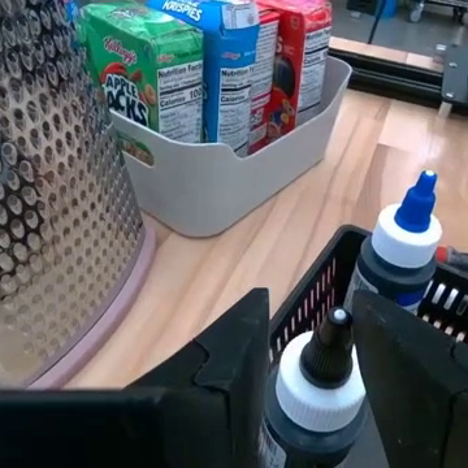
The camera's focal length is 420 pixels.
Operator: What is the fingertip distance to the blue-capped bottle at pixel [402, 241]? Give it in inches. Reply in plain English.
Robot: I estimate 3.0 inches.
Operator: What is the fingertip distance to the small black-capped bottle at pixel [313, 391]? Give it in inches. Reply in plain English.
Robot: I estimate 1.1 inches.
